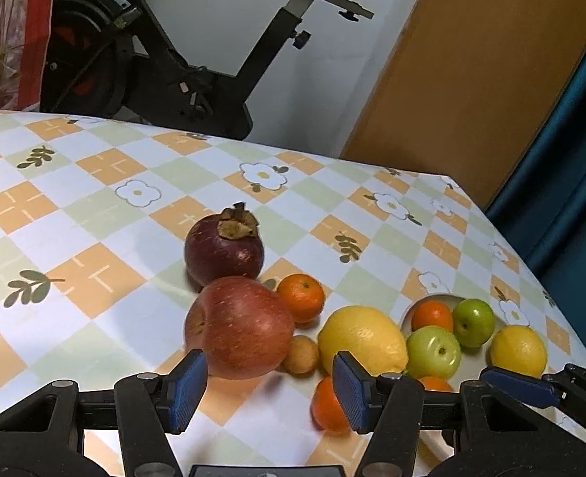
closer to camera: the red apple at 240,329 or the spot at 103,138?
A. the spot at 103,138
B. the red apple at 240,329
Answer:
B
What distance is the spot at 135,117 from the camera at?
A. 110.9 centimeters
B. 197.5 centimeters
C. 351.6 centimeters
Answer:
A
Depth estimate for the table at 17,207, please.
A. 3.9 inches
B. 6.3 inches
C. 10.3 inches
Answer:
C
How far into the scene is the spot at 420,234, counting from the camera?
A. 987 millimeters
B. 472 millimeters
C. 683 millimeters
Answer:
B
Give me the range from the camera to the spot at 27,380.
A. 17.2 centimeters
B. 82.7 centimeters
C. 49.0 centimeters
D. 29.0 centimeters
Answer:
A
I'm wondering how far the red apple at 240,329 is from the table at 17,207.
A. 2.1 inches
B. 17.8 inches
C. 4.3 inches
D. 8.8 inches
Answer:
D
